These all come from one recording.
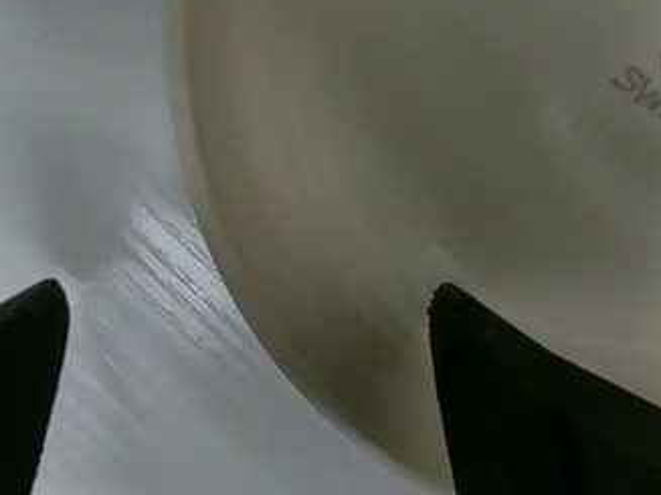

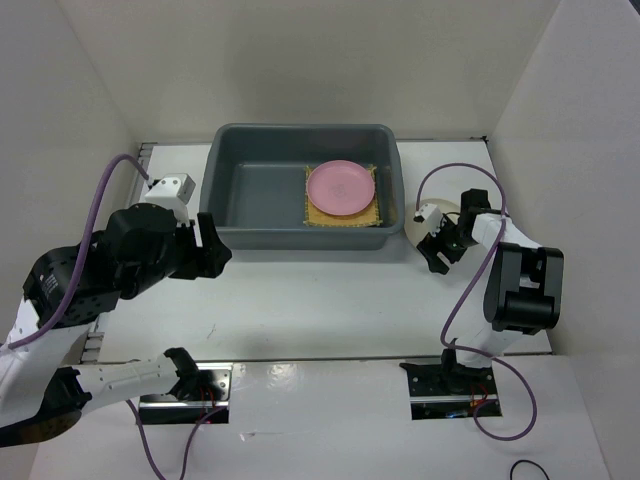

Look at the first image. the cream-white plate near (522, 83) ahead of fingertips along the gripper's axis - 1.0 inches.
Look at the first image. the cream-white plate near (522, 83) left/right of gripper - Right.
